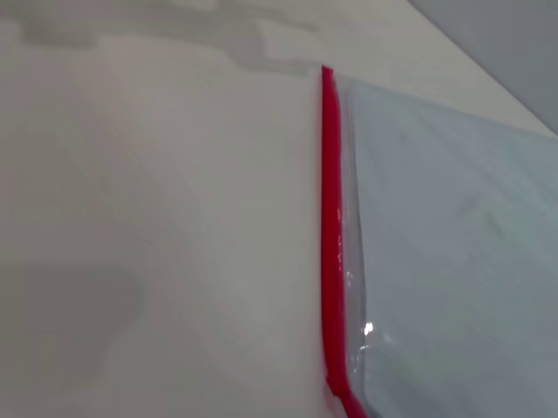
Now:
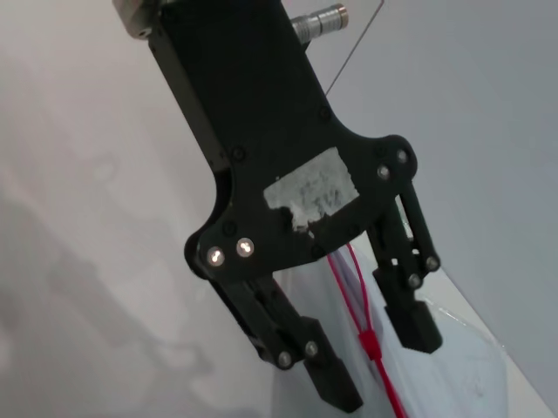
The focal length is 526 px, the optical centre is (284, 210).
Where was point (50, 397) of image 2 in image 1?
[144, 241]
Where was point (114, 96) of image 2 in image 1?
out of view
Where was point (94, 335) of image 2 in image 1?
[176, 186]
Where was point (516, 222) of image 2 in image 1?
out of view
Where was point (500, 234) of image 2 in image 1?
out of view
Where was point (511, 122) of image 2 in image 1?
out of view
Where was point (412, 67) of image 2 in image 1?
out of view
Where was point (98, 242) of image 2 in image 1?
[163, 103]
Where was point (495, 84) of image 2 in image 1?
out of view
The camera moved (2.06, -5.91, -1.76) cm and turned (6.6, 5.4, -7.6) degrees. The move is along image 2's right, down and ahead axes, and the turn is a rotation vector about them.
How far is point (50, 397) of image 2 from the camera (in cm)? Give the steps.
Match in image 1: (144, 241)
Lens distortion: small
Without the rotation = (144, 241) rotated by (-6.6, -5.4, 7.6) degrees = (80, 281)
Parallax in y = 281 − 397 = -116 px
Pixels from centre = 281 − 210 = 71 px
Depth = (focal length × move down − pixels from centre × move ahead) ÷ parallax = (526 × (-5.91) − 71 × (-1.76)) ÷ (-116) = (-3108.66 − (-124.96)) ÷ (-116) = -2983.7 ÷ (-116) = 25.7 cm
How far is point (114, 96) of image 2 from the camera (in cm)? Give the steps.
Match in image 1: out of view, so can't triangulate
Depth by eye ≈ 43.4 cm
